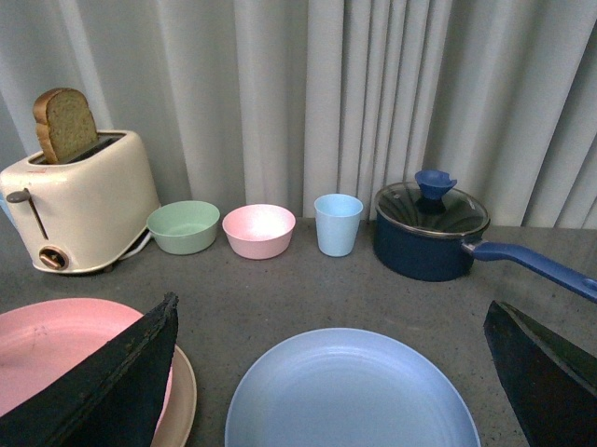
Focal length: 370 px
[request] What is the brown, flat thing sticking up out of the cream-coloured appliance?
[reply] A slice of bread
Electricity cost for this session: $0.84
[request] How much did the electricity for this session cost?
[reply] The electricity for this session cost $0.84.
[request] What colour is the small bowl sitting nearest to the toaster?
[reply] Pale green
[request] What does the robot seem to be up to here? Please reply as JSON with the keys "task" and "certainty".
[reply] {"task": "handling kitchen items on a tabletop, with the gripper open and holding nothing", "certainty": "low, the exact goal isn't clear"}
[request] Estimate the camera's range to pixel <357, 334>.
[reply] 0.417 m
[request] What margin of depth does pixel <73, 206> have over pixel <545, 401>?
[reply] 0.405 m
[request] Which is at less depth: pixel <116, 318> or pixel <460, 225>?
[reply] pixel <116, 318>
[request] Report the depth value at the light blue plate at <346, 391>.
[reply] 0.379 m
